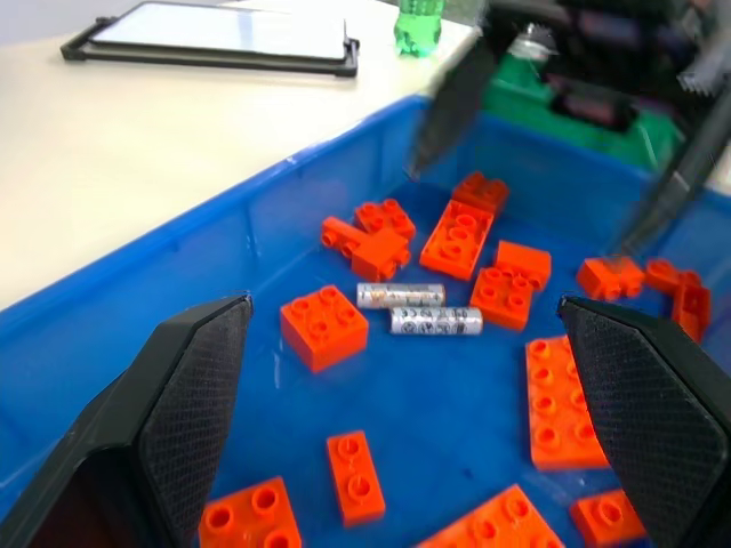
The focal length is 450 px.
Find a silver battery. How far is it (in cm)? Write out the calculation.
Position in the image: (432, 320)
Endpoints: (391, 321), (482, 321)
Size in pixels = 482 - 391 = 91 px
Actual size ~ 4.6 cm
Distance from the camera = focal length * actual size / size in pixels = 450 * 4.6 / 91 = 22.7 cm
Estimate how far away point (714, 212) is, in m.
0.25
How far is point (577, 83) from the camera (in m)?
0.18
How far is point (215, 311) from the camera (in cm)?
8.4
